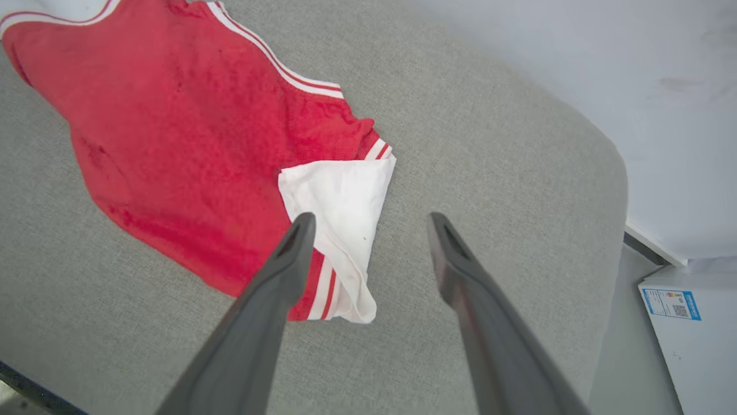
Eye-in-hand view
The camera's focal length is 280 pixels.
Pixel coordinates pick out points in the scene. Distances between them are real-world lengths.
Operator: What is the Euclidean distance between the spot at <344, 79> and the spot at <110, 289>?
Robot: approximately 10.4 inches
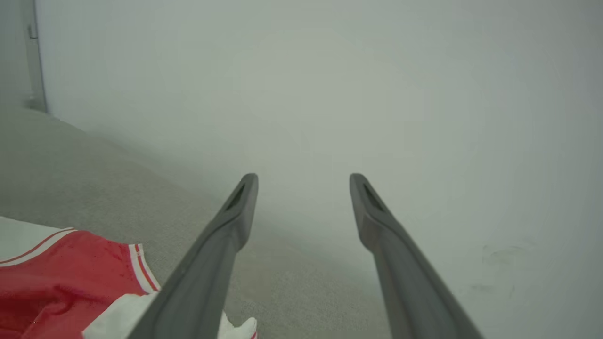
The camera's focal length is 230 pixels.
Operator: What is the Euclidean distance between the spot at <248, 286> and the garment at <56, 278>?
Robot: approximately 8.4 inches
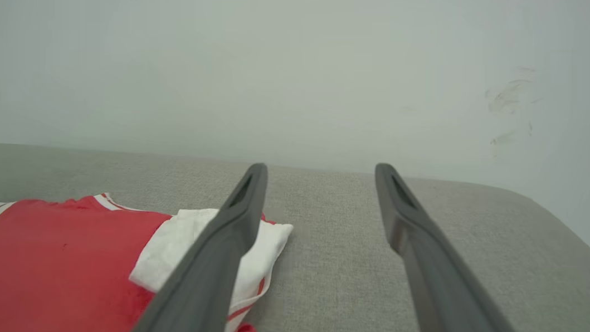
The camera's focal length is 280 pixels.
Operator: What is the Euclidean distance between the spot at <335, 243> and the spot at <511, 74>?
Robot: approximately 19.4 inches
